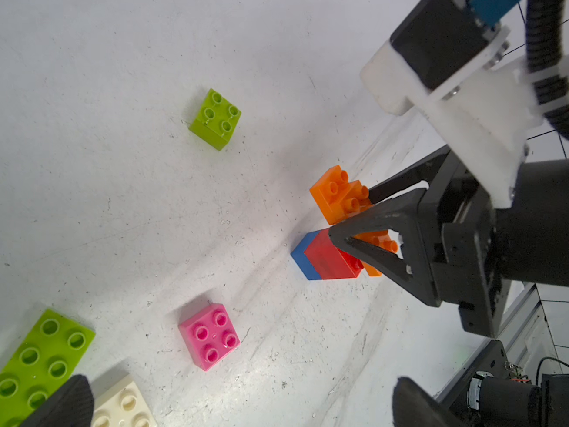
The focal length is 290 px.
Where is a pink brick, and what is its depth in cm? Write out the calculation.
Pixel: (208, 331)
Endpoints: (199, 312), (220, 359)
Apparent size = √((220 - 199)² + (359 - 312)²) = 51 px
True size ≈ 3.4 cm
Distance from the camera = focal length × true size / apparent size = 290 × 3.4 / 51 = 19.3 cm
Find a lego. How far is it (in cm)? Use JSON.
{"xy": [43, 362], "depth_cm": 16.3}
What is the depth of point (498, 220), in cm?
14.0
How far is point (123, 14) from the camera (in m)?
0.228
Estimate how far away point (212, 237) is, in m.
0.237
